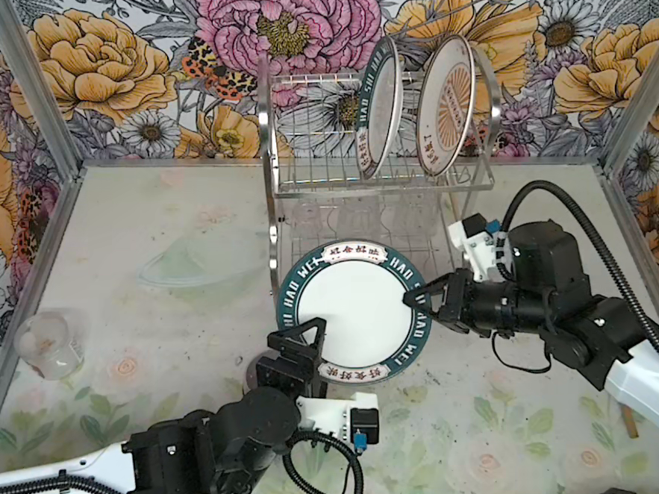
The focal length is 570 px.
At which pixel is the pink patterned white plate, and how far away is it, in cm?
(442, 126), 85.9 cm
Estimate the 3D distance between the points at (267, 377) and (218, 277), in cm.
45.3
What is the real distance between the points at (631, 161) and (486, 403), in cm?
67.8
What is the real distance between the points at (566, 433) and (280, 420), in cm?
55.2
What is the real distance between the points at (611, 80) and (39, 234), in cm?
120.6
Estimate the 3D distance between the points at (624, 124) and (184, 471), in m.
1.10
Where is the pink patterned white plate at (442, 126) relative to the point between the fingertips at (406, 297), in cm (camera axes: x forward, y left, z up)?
10.5, -7.1, 24.3
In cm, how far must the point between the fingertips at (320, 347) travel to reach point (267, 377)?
10.4
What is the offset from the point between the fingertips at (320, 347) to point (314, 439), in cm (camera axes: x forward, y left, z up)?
-11.6, 0.6, -7.2
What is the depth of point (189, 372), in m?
0.93
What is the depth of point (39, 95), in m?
1.12
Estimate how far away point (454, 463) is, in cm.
84.0
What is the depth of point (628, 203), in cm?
123.9
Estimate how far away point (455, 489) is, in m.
0.81
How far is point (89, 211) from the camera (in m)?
1.17
